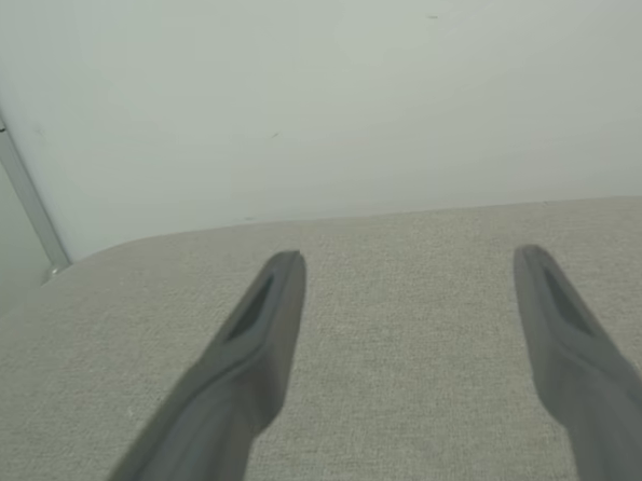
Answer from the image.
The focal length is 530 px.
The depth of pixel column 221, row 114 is 683 millimeters.
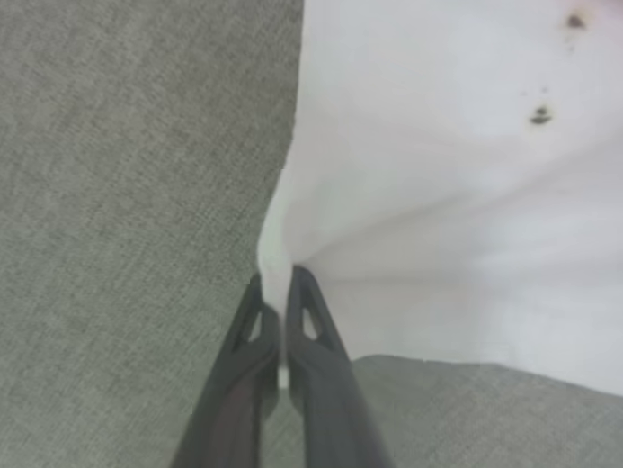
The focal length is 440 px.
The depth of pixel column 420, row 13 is 106 millimeters.
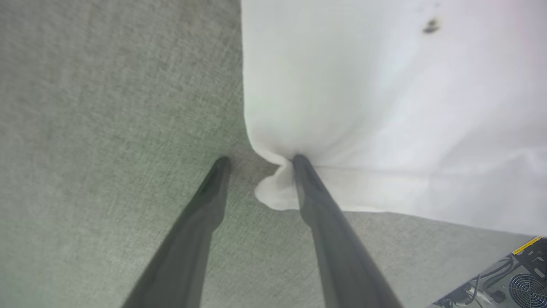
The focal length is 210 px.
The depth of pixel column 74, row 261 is 125 millimeters.
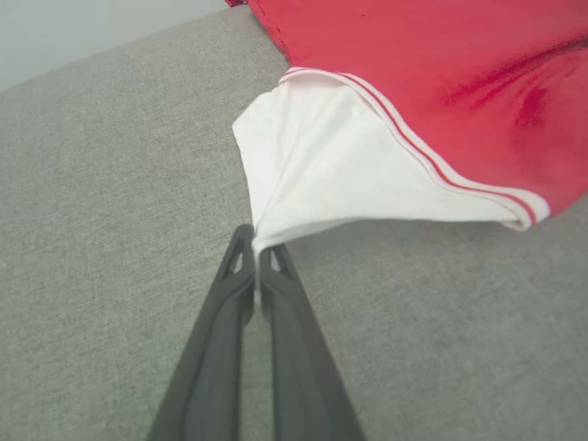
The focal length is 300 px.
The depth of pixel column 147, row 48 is 284 millimeters.
